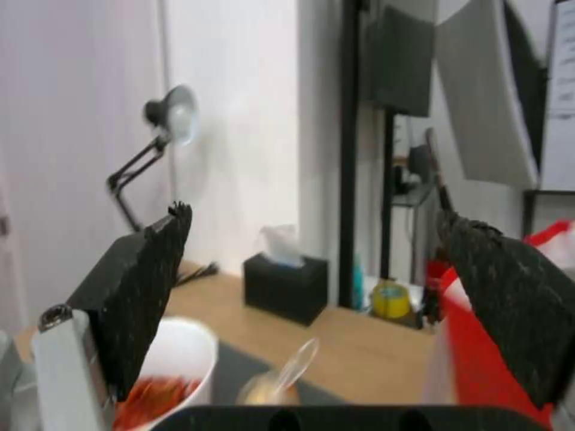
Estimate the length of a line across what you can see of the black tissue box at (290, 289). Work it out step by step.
Real size: about 22.2 cm
Edges: (244, 286), (327, 292)
Size in the image = sqrt((327 - 244)^2 + (292 - 286)^2) = 83 px
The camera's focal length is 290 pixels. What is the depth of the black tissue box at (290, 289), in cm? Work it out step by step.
Depth = focal length * real size / size in the image = 290 * 22.2 / 83 = 77.6 cm
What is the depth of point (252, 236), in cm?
92.4
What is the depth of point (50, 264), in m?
1.063
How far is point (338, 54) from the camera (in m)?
0.930
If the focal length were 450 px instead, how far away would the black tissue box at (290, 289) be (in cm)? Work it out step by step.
Depth = focal length * real size / size in the image = 450 * 22.2 / 83 = 120.4 cm
